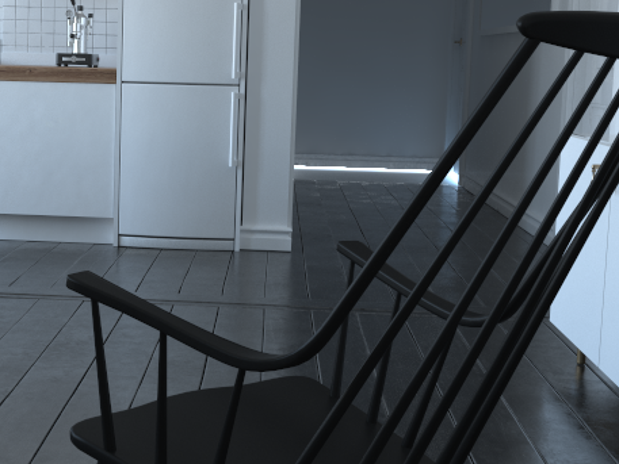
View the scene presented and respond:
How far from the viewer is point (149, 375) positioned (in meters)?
3.53

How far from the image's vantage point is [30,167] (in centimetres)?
580

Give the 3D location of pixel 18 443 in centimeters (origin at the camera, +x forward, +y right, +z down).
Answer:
(285, -71, 51)

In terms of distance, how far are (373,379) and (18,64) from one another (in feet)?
11.7

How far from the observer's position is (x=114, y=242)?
586 cm

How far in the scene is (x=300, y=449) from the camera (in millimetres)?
1822

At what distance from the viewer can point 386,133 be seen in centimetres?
1070

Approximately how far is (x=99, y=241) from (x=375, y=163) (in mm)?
5104

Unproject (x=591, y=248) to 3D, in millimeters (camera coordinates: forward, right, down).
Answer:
(3544, 800, 45)

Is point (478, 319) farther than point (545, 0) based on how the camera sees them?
No

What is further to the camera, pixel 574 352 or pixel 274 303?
pixel 274 303

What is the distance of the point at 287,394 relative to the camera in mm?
2026

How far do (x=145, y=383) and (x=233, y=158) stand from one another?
8.09 ft

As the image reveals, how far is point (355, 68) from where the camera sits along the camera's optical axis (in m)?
10.6

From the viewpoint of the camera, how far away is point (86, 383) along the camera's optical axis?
3410mm

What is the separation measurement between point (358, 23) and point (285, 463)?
29.8 feet

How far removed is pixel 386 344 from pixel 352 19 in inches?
367

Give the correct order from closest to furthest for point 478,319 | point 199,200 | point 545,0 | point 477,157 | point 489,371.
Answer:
1. point 489,371
2. point 478,319
3. point 199,200
4. point 545,0
5. point 477,157

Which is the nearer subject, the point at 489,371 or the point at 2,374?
the point at 489,371

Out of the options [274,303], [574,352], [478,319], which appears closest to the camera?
[478,319]

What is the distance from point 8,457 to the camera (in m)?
2.75

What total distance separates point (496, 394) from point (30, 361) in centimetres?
225

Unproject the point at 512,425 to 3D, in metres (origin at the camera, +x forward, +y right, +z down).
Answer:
(3.25, 0.53, 0.51)
